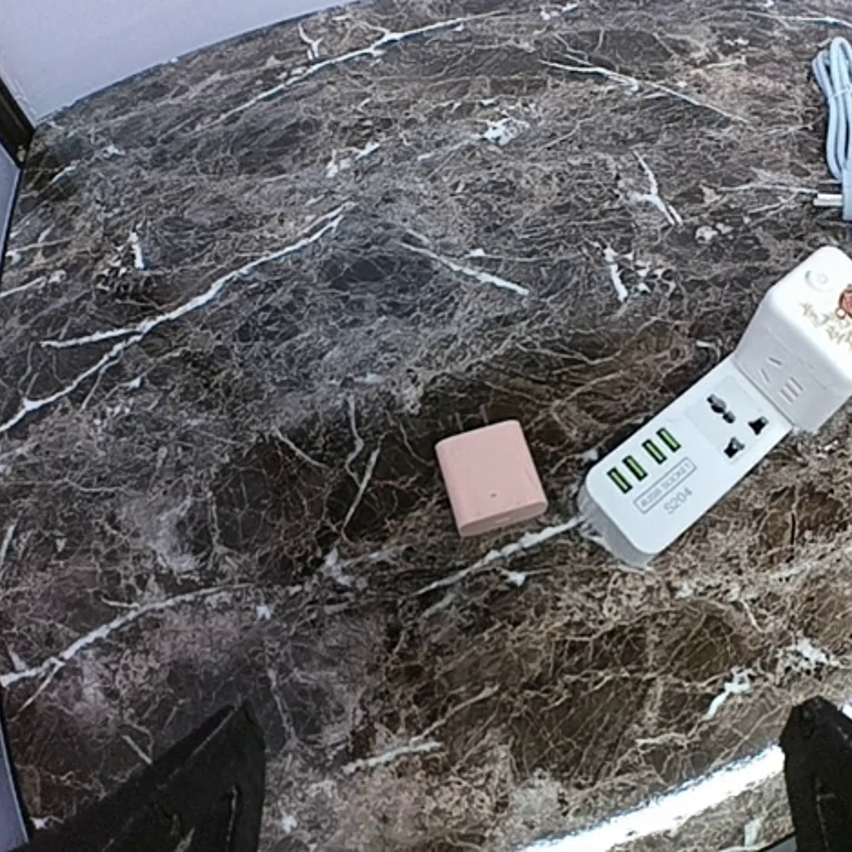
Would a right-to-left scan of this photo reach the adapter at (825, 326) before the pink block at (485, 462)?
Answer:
yes
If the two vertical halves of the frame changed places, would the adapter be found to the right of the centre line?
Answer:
no
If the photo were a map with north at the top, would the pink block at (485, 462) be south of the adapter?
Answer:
yes
